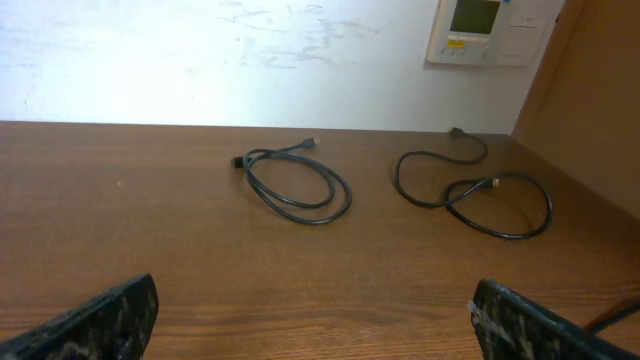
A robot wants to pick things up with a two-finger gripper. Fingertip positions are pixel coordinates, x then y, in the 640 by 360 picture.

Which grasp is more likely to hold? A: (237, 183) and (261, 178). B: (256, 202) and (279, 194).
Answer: A

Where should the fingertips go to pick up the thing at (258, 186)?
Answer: [[237, 181], [259, 177]]

